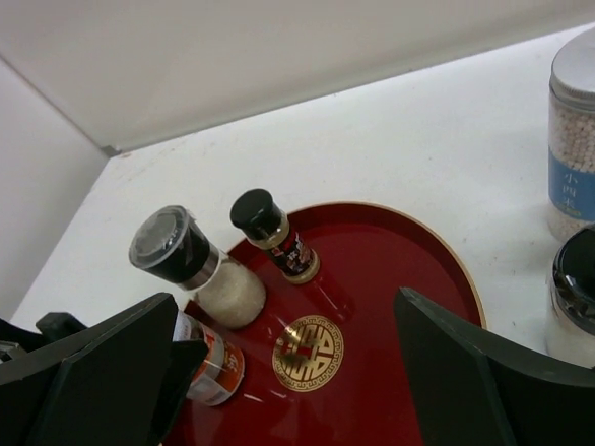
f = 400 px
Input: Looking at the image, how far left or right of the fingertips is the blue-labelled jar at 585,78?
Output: 15.4 cm to the right.
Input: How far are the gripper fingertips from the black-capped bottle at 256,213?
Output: Around 18.7 cm.
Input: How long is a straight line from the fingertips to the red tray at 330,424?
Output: Around 20.5 cm.
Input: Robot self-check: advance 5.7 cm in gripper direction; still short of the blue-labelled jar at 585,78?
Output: Yes.
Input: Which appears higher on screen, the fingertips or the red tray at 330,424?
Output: The fingertips.
